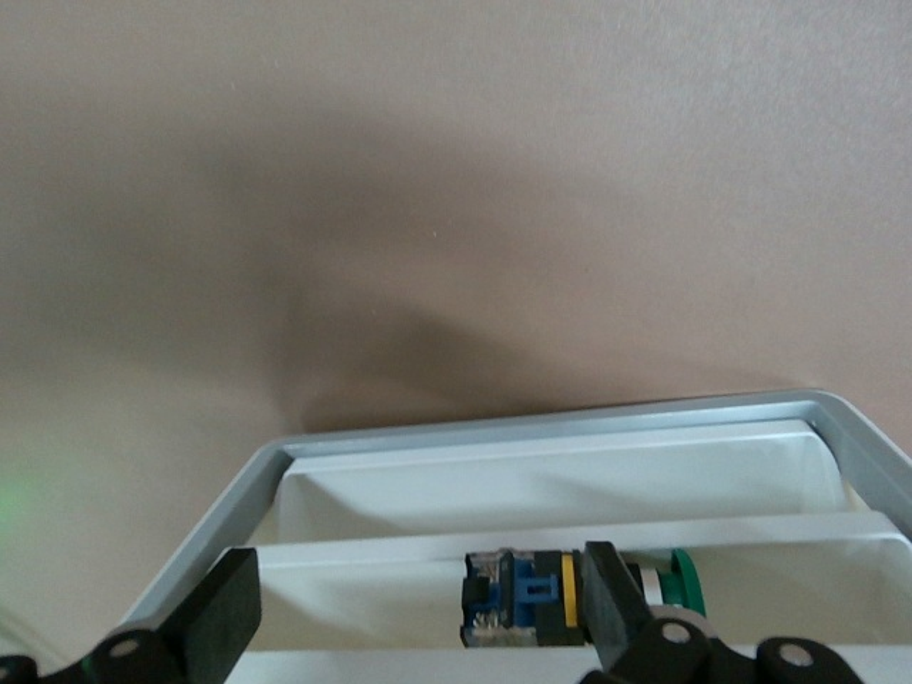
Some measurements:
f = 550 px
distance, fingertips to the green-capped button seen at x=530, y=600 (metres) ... 0.04
